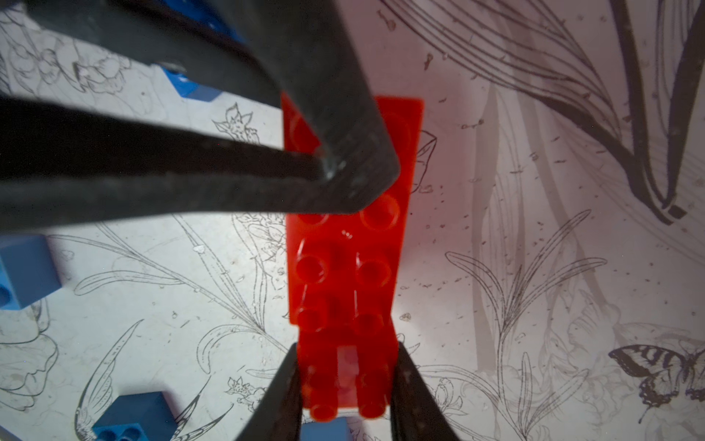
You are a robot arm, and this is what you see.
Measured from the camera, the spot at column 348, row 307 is 73 mm away.
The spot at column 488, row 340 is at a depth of 148 mm.
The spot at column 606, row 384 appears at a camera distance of 156 mm.
